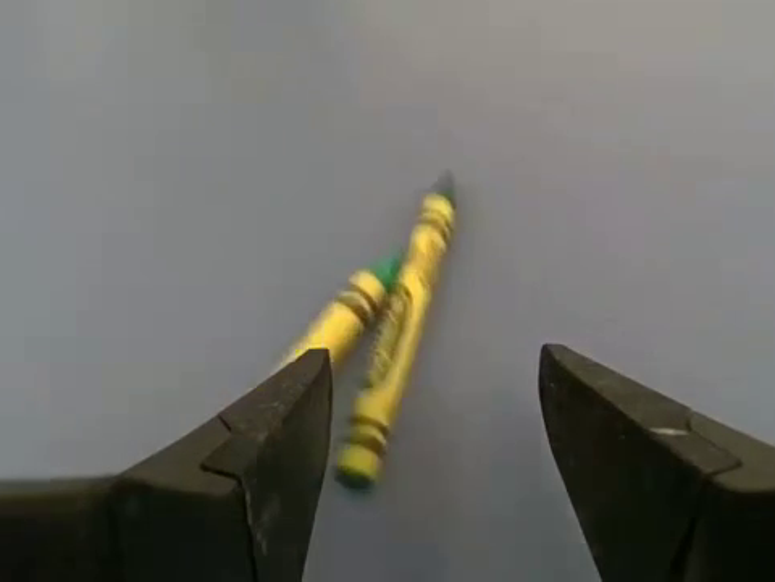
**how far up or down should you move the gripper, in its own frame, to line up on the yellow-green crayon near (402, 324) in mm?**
up: 3 millimetres

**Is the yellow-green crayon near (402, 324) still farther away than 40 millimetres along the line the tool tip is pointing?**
no

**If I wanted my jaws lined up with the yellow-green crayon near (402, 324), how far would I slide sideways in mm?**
left: 7 millimetres

